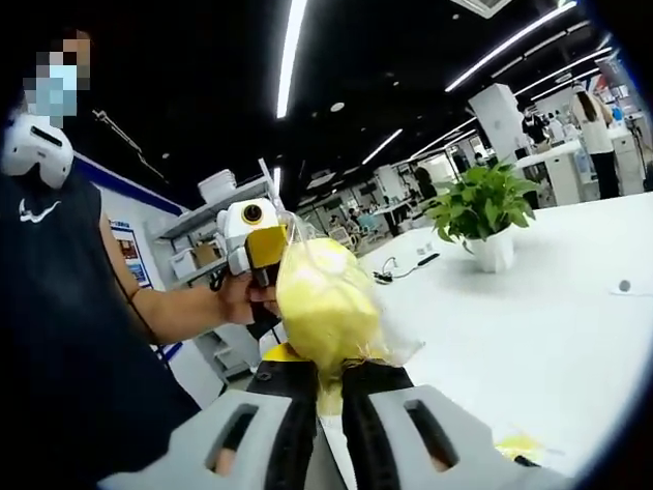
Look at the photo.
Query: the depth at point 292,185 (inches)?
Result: 219.1 inches
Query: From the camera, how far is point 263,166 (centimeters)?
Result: 206.2 centimeters
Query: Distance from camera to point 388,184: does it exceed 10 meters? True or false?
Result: false
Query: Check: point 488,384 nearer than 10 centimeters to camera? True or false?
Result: false
